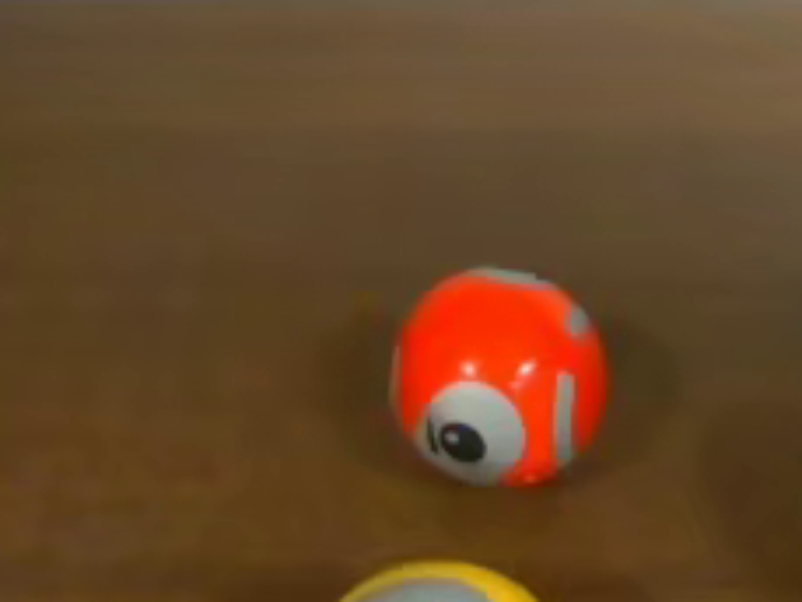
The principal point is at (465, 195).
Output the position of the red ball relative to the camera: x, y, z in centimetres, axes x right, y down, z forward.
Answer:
(1.0, 4.2, 29.0)
